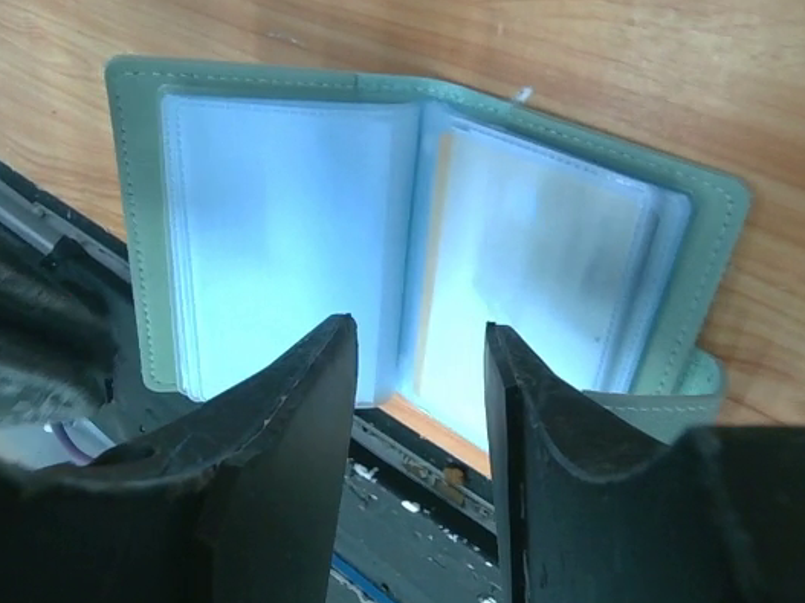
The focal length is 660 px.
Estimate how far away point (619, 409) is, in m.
0.142
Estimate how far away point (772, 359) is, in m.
0.142
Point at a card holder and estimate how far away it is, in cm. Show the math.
Location: (390, 199)
Edge pixels: (126, 219), (712, 296)
Size in pixels = √((712 − 126)² + (296 − 219)²) = 591 px
Physical size ≈ 14.3 cm
Distance from the camera = focal length × physical size / size in pixels = 660 × 14.3 / 591 = 16.0 cm
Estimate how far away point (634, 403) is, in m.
0.143
